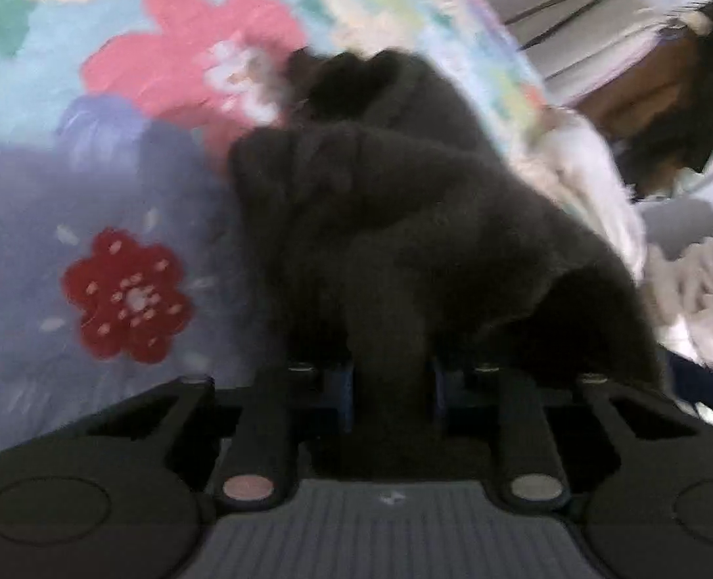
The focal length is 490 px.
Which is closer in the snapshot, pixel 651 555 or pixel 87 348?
pixel 651 555

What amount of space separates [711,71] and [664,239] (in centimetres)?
70.7

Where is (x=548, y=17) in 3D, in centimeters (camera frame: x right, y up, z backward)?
(53.9, 76.1, -116.0)

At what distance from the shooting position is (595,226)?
58.6cm

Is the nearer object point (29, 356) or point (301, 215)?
point (29, 356)

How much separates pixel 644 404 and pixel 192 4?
274 millimetres

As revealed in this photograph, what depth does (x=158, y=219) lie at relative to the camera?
0.176m

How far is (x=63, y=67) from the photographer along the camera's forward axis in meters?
0.161

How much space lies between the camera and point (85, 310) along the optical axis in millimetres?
145

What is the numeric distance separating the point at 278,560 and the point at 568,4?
1.487 m

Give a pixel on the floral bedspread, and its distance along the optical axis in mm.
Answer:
(22,100), 145 mm

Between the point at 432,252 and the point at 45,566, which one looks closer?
the point at 45,566

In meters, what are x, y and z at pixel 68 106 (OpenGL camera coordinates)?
(-0.115, 0.068, -0.159)

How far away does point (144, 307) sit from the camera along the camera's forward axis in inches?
6.34

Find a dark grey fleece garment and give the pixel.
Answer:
[423,219]

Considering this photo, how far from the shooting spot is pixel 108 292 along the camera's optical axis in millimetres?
153

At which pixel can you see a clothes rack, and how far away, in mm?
[706, 87], 945 mm

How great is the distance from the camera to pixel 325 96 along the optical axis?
24.1cm

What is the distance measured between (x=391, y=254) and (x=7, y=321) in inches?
4.75

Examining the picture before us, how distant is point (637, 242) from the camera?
0.692m
